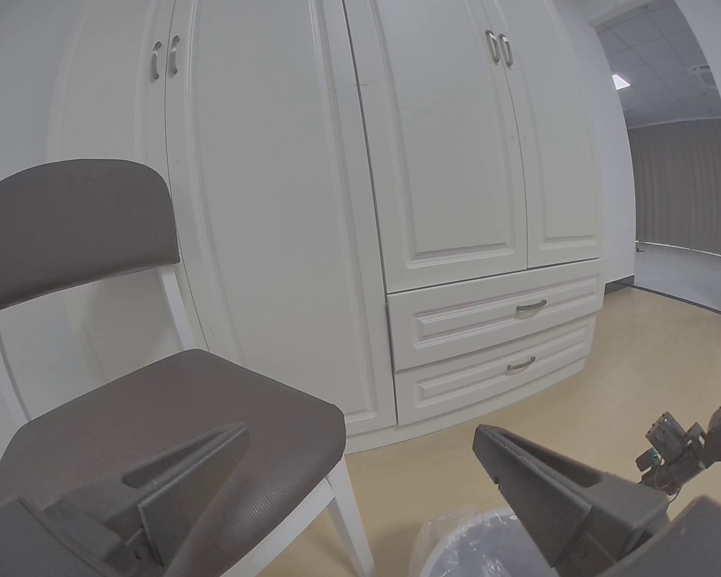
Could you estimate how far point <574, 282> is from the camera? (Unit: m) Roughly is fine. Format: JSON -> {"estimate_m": 0.61}
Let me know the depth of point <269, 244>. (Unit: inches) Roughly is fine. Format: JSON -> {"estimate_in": 18}
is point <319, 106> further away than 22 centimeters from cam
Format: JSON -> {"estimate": true}
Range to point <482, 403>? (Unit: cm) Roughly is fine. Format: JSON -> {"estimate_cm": 66}
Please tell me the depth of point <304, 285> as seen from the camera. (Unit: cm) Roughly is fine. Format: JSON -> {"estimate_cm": 49}
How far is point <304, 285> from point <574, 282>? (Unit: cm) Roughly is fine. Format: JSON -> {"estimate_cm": 77}
